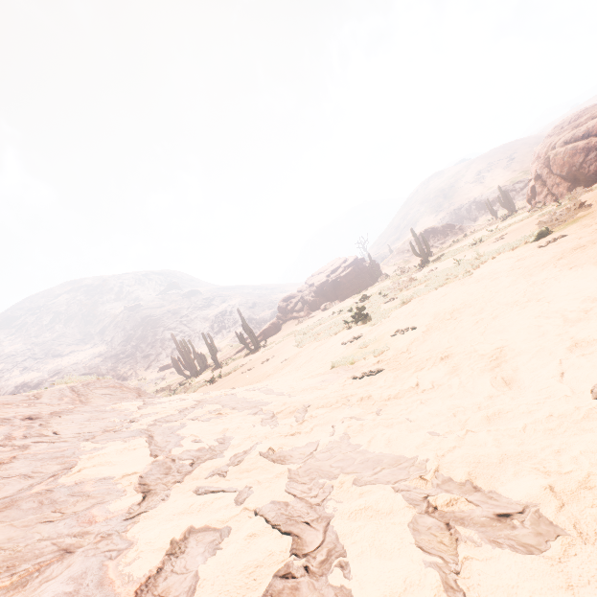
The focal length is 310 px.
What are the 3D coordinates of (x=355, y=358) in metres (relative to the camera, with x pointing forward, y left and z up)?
(6.27, -1.16, -1.25)

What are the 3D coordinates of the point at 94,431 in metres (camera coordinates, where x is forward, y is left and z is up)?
(2.84, 1.88, -1.23)

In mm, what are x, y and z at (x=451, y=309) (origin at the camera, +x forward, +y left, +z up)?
(6591, -3318, -257)

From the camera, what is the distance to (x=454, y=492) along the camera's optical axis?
1313 mm

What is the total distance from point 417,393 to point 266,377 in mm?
7533

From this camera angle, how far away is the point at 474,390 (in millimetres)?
2801

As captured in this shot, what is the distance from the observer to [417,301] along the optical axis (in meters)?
9.82

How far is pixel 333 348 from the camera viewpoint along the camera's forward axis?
29.6ft

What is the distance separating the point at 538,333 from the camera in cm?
350

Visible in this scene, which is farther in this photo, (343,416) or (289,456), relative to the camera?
(343,416)

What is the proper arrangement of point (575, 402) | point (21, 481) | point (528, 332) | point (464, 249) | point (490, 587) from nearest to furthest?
point (490, 587) < point (21, 481) < point (575, 402) < point (528, 332) < point (464, 249)

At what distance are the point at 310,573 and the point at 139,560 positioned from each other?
1.89 ft

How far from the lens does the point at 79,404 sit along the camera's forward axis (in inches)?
200

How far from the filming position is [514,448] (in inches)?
65.5

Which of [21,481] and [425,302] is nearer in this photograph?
[21,481]

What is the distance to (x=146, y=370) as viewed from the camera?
5930 centimetres

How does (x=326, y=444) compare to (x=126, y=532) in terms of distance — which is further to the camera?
(x=326, y=444)

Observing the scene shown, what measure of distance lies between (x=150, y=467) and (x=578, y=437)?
2457 mm

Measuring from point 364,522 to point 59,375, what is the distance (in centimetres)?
7903

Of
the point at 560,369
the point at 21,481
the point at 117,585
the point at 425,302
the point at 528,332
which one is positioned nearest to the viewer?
the point at 117,585

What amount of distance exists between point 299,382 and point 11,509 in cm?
432

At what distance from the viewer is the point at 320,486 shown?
1.51 m

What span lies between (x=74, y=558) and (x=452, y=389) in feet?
9.58
